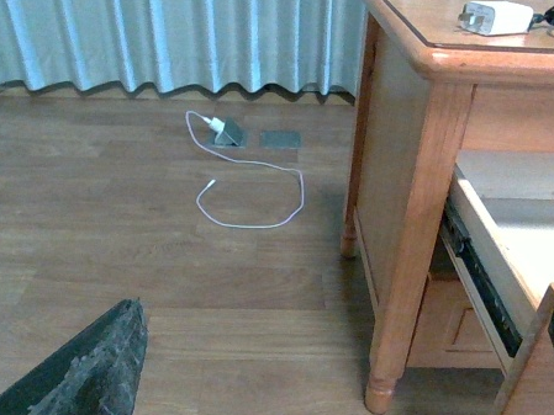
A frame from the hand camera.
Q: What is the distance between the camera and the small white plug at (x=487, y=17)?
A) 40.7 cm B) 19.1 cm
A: A)
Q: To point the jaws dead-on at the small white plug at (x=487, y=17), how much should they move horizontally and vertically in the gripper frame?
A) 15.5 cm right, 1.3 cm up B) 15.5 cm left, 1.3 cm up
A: A)
